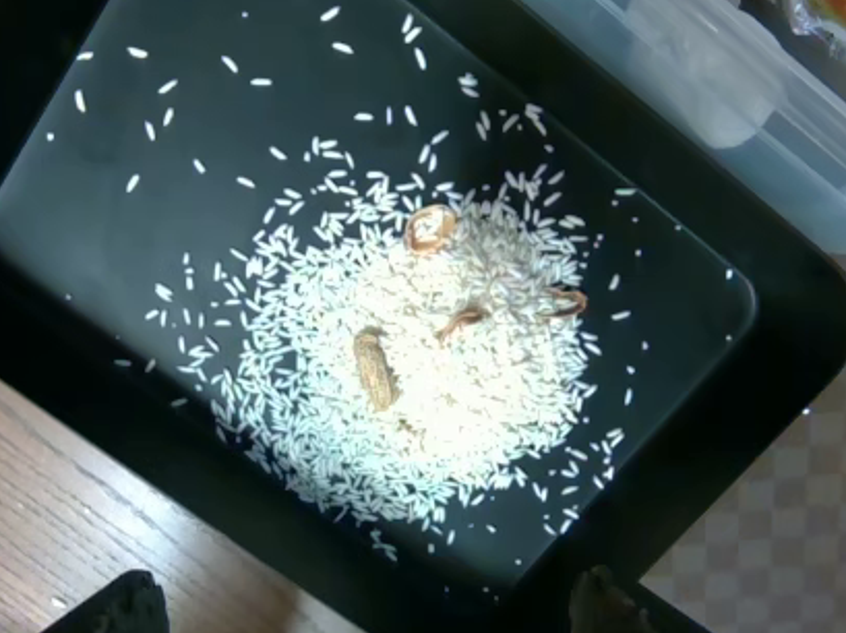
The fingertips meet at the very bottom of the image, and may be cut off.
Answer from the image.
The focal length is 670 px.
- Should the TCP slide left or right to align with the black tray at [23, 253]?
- left
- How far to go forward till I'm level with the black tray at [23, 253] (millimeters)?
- 170 millimeters
